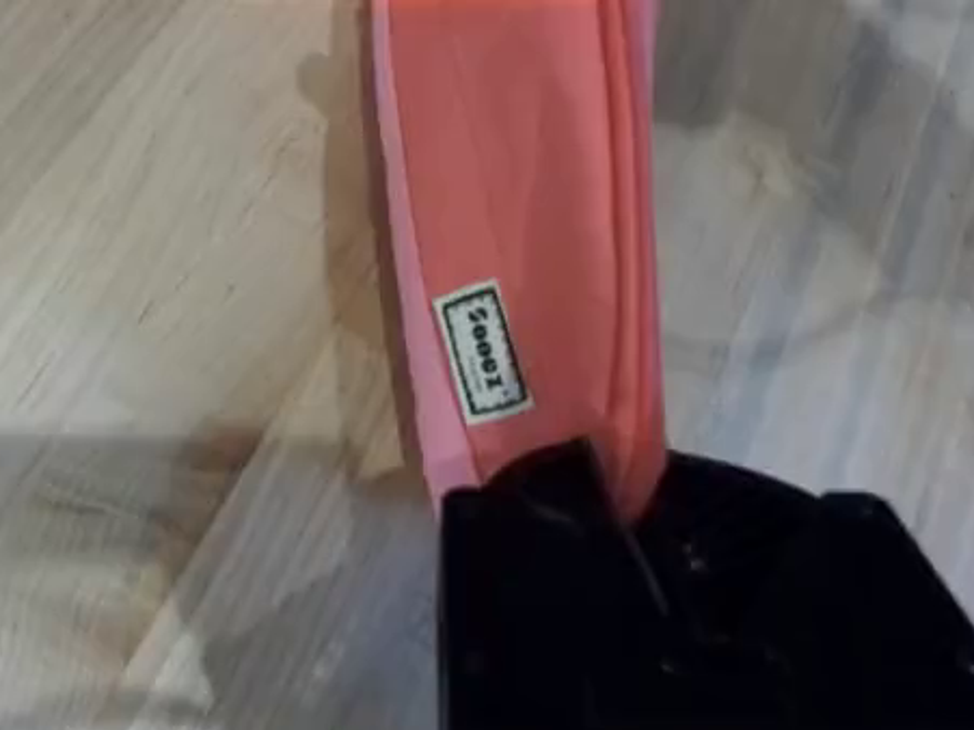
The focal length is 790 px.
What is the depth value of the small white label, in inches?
The distance between the lens and the small white label is 7.7 inches.
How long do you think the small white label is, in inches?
Judging from the image, the small white label is about 1.3 inches long.
